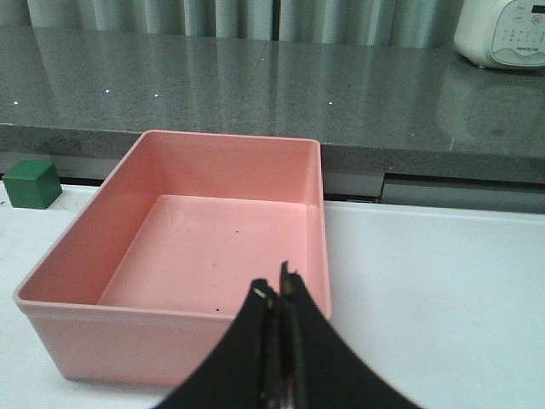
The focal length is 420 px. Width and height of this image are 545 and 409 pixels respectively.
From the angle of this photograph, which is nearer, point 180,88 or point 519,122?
point 519,122

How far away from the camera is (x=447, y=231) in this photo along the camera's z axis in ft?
1.866

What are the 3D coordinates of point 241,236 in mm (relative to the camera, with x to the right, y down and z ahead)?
(-36, 54, 540)

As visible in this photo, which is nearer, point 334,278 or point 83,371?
point 83,371

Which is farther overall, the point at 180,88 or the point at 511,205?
the point at 180,88

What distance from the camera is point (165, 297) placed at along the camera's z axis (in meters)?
0.448

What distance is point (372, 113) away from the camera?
68.4cm

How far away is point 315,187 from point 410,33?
0.793 meters

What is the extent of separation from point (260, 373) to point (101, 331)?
0.959 feet

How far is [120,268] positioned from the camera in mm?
483

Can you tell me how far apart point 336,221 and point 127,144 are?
0.313m

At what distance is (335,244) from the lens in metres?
0.539

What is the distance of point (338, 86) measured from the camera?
31.42 inches

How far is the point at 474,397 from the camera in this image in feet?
1.202

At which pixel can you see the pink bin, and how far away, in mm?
[170, 327], 314 mm

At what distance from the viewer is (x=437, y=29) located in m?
1.071

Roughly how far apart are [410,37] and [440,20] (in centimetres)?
7.8

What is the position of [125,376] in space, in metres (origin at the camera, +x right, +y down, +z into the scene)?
(-0.123, 0.155, 0.360)
